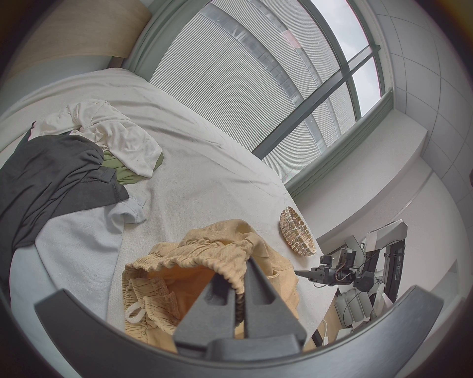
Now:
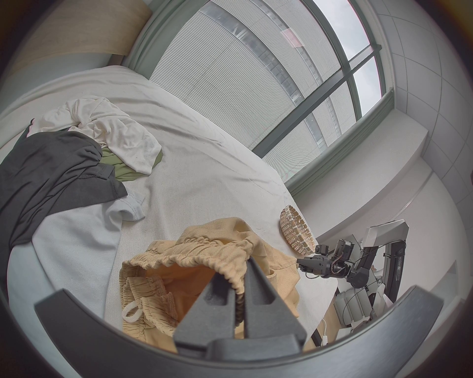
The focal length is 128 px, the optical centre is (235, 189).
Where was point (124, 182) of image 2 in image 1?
[126, 185]
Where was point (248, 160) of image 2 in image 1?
[248, 162]
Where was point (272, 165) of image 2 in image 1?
[272, 167]
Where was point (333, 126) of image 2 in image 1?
[332, 127]
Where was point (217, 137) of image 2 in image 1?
[217, 139]
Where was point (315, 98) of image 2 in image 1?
[315, 99]
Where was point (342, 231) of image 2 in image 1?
[342, 232]
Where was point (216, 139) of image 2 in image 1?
[216, 141]
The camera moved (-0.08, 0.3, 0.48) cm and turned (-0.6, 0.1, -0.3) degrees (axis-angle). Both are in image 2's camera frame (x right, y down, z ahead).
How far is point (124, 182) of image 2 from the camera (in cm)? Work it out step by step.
Same point in image 1: (126, 185)
Lens distortion: too large to triangulate
Estimated depth: about 21.7 cm
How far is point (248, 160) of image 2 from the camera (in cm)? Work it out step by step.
Same point in image 1: (248, 162)
Lens distortion: small
Without the rotation = (248, 162) rotated by (0.6, -0.1, 0.3) degrees = (248, 161)
Disparity in y = 161 - 160 = 1 px, too small to triangulate
Estimated depth: about 98.6 cm
